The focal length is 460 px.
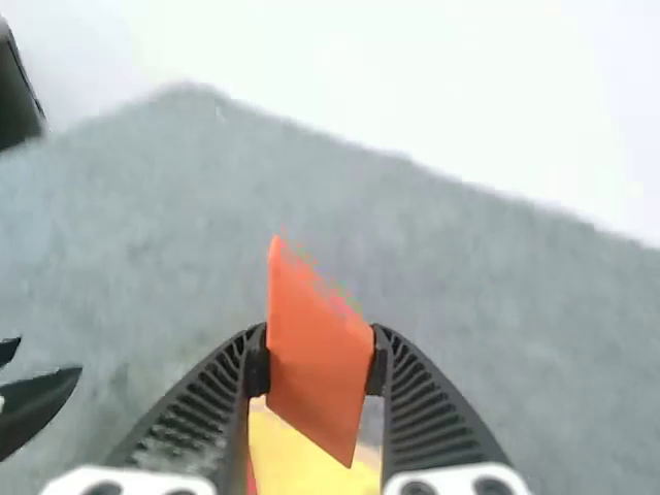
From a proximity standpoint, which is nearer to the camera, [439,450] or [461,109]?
[439,450]

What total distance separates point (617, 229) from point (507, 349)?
0.583 ft

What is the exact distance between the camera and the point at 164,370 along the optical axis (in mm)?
305

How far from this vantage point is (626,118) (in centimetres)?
37.4

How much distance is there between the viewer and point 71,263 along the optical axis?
380 mm

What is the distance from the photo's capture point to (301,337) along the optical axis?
11.6 cm

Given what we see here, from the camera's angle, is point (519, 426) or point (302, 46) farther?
point (302, 46)

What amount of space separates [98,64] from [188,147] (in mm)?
407

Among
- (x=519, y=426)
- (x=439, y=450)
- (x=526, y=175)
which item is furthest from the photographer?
(x=526, y=175)

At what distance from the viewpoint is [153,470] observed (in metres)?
0.07

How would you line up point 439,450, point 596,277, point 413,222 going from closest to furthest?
point 439,450 → point 596,277 → point 413,222

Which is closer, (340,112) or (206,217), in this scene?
(206,217)

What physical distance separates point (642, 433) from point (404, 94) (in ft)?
1.18

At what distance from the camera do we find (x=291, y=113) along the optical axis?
59.0cm

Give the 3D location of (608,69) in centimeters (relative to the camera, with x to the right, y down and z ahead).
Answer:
(20.9, -13.9, 36.3)

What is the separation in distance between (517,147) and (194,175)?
0.32 metres

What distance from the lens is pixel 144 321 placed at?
1.099 feet

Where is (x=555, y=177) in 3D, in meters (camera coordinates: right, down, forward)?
(0.202, -0.066, 0.439)

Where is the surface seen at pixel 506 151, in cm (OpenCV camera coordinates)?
(16.2, -9.4, 45.2)

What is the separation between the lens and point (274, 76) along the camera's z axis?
0.57m

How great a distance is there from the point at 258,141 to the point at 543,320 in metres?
0.35

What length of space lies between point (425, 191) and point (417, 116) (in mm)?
93

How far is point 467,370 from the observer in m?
0.30
